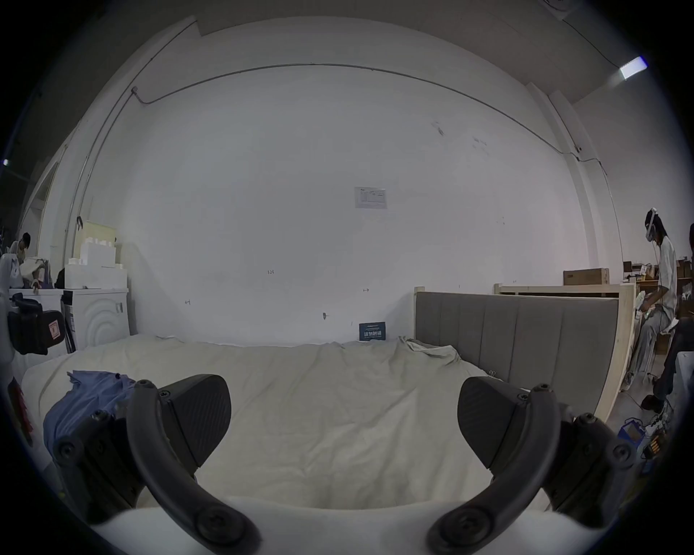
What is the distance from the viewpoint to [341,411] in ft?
1.65

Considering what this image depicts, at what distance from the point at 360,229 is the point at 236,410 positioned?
3.925ft

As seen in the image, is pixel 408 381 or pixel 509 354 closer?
pixel 509 354

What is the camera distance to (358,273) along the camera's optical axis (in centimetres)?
132.3

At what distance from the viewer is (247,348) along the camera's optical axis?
1062 millimetres

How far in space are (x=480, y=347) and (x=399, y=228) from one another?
3.189 ft

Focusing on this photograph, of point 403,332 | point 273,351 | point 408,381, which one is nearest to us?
point 408,381

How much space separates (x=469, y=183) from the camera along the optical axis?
1.50 meters

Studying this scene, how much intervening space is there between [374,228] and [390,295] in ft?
1.53

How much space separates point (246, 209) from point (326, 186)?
0.57 m

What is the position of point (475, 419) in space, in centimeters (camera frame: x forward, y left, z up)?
(6.1, -5.4, -6.0)

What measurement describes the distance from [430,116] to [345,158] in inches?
43.18

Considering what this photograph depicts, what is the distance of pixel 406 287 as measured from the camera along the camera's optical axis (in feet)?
4.47

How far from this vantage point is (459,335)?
768mm

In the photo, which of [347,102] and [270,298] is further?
[347,102]

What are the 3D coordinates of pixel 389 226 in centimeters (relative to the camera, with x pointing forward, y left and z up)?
(136.6, -29.4, 35.2)

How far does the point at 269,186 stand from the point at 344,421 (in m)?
1.40

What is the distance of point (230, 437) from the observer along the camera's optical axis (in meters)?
0.34

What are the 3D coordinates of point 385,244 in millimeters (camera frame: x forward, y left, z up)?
(1356, -256, 227)

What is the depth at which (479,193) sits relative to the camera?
150.7 cm

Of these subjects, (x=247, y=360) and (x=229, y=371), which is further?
(x=247, y=360)

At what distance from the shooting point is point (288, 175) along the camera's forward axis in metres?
1.28

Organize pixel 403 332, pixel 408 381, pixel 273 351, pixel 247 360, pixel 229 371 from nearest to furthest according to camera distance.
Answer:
pixel 408 381 < pixel 229 371 < pixel 247 360 < pixel 273 351 < pixel 403 332
